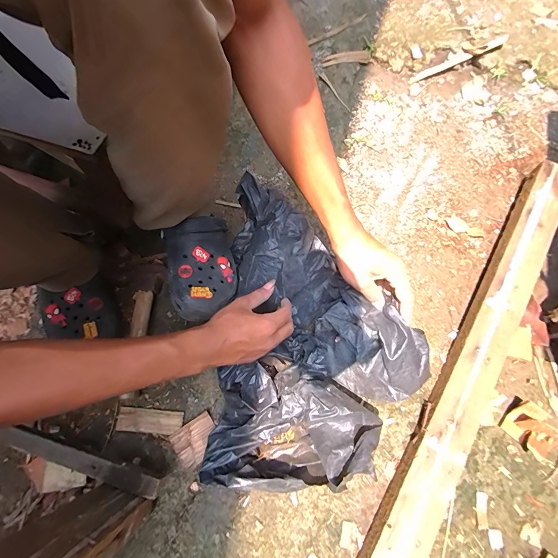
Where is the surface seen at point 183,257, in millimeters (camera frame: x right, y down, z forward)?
(-149, -33, 479)

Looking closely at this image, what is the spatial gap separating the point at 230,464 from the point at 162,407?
5.70 inches

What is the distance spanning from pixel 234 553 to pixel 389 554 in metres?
0.21

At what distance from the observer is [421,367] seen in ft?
1.34

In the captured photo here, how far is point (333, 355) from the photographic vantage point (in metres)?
0.49

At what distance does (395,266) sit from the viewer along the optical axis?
386mm

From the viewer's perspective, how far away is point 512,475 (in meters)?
0.46

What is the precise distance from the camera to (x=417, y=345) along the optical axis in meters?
0.40

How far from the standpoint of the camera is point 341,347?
0.47 metres

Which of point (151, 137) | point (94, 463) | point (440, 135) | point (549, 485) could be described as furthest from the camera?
point (440, 135)

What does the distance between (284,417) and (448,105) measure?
0.76 meters

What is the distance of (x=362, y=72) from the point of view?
0.74 m

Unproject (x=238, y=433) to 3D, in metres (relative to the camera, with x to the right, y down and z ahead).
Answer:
(-0.055, 0.210, 0.419)

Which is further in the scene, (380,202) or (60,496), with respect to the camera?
(380,202)

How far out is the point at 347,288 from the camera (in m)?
0.45

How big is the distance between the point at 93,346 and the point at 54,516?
169 mm

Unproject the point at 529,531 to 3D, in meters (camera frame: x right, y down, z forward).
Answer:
(0.353, 0.356, 0.435)

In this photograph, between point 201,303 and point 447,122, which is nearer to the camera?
point 201,303

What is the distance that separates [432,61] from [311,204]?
2.149ft

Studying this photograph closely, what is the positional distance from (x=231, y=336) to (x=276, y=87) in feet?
0.89

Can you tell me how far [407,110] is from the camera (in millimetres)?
710

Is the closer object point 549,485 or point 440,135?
point 549,485

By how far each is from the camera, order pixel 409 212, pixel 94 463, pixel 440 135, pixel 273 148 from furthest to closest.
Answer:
pixel 440 135 → pixel 409 212 → pixel 94 463 → pixel 273 148
